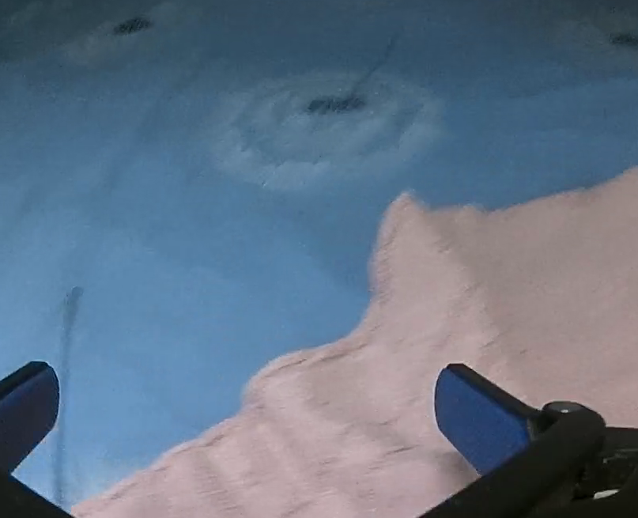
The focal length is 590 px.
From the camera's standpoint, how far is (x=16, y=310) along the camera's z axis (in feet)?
0.995

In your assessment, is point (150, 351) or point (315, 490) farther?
point (150, 351)

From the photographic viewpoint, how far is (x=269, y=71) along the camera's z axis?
0.511m

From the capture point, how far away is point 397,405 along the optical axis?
22.5 cm

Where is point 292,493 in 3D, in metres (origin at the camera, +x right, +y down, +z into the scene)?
(-0.008, 0.086, 0.205)

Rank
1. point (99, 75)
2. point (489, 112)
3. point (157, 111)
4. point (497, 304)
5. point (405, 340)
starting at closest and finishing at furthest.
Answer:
point (405, 340) < point (497, 304) < point (489, 112) < point (157, 111) < point (99, 75)

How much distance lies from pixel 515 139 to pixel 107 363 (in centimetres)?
29.6

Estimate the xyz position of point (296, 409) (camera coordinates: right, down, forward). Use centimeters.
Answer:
(-0.8, 5.7, 22.1)

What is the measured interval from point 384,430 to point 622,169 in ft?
0.837

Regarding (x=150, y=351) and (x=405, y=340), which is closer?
(x=405, y=340)

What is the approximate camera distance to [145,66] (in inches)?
21.89

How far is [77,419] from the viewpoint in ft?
0.800

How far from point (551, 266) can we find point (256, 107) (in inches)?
10.57

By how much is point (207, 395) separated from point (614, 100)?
1.250 feet

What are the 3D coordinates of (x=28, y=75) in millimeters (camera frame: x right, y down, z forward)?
(-319, -204, 578)

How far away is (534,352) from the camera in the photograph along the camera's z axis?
25.1 cm

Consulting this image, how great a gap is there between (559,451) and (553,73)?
0.466 meters

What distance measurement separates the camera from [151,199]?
1.221 feet

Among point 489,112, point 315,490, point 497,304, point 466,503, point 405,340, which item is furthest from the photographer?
point 489,112

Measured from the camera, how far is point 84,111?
1.606ft

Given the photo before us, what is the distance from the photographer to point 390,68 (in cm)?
49.6

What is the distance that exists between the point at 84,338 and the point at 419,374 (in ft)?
0.551

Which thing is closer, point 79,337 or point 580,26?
point 79,337
